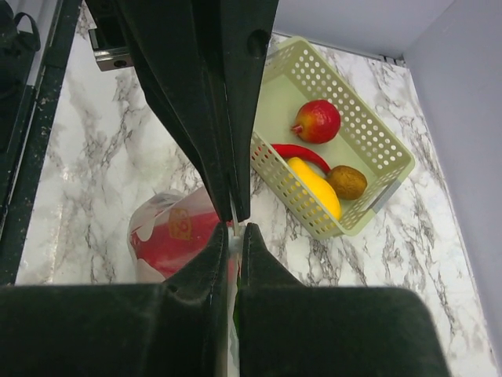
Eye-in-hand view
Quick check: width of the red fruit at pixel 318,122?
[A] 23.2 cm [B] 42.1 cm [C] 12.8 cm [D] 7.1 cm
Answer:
[D]
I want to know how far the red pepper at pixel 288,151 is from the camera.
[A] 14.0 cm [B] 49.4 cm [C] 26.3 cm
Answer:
[B]
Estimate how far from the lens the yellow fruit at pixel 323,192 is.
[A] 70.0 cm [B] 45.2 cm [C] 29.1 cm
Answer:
[B]
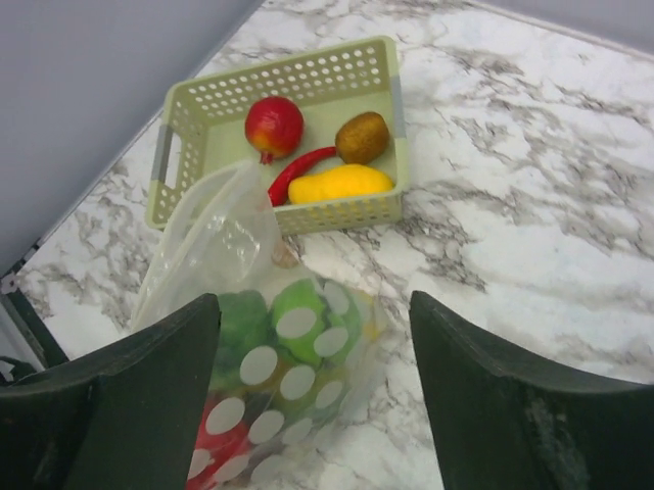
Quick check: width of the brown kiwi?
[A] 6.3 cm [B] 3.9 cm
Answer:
[A]
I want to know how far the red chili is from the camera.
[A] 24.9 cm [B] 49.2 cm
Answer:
[B]
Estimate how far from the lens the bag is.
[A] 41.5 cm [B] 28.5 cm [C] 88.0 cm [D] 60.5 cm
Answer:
[B]
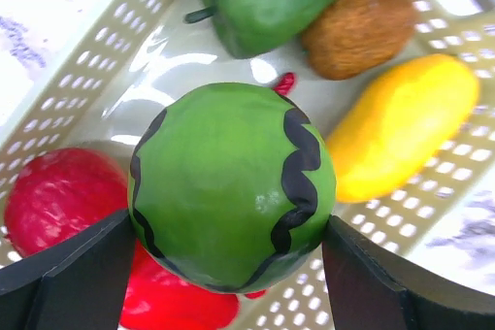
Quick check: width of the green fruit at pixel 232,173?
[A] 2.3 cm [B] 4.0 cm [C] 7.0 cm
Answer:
[C]
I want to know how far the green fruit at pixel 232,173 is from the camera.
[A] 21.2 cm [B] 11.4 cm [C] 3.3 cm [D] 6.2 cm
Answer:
[B]
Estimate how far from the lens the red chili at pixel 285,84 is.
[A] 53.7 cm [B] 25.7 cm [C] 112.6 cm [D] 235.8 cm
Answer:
[B]
